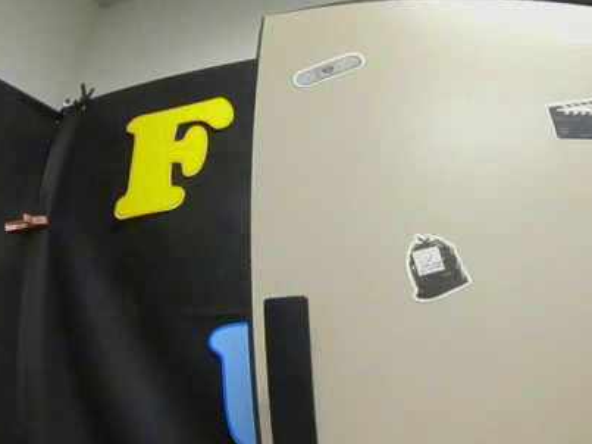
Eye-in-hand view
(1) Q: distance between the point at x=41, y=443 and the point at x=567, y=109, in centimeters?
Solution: 114.8 centimeters
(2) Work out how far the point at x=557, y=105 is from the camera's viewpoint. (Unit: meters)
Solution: 0.350 meters
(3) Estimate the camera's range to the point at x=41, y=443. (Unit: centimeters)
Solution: 84.3 centimeters
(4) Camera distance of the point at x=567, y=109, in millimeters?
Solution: 347 millimeters
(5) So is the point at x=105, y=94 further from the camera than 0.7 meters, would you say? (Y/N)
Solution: Y
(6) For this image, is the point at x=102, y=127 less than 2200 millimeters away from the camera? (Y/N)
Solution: Y
